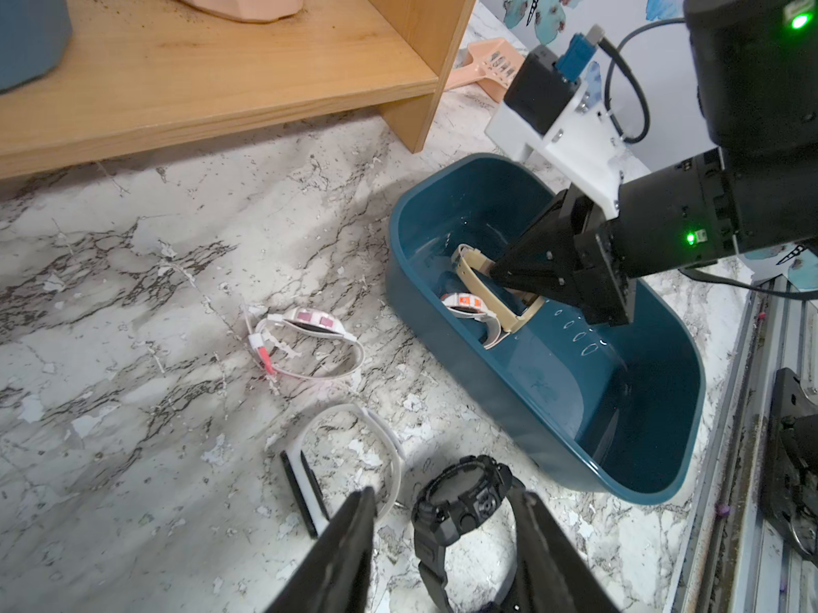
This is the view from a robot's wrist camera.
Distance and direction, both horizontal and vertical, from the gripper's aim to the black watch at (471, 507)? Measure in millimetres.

15 mm right, 71 mm down

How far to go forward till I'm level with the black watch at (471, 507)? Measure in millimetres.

50 mm

